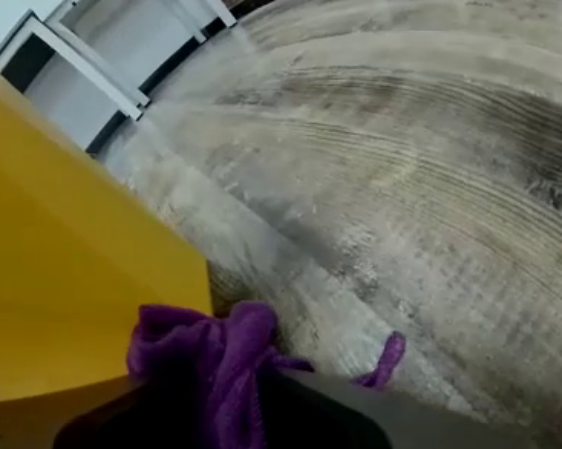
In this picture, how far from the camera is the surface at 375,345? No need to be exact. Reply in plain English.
The surface at 375,345 has a depth from the camera of 4 inches.

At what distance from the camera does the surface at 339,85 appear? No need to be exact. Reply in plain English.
The surface at 339,85 has a depth from the camera of 9 inches.

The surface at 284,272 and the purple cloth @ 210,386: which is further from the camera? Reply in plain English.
Of the surface at 284,272 and the purple cloth @ 210,386, the more distant from the viewpoint is the surface at 284,272.

